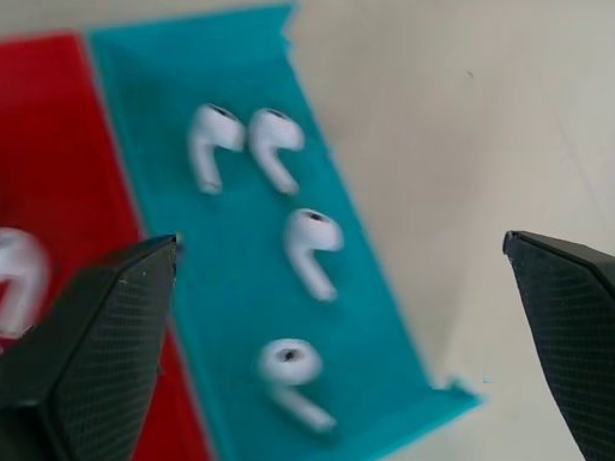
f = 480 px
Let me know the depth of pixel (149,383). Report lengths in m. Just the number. 0.086
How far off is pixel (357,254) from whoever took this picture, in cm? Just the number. 21.4
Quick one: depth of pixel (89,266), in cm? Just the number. 7.6
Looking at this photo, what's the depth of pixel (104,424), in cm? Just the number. 6.9
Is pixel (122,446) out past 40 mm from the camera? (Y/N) Y.
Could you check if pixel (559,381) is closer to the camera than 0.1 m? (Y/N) Y.
